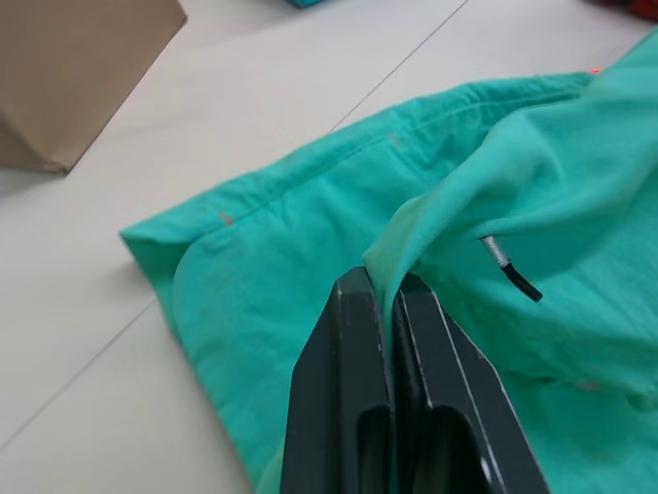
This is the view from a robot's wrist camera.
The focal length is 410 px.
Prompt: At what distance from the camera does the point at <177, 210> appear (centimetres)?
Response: 20.8

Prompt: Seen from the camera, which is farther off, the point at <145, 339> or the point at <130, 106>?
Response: point at <130, 106>

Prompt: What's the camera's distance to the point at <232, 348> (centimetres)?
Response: 16.9

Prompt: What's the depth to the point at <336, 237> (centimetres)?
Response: 19.7

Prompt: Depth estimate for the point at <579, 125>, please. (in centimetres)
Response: 11.1

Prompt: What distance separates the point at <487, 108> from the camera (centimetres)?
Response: 22.9

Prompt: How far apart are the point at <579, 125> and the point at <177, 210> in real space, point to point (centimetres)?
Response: 17.6

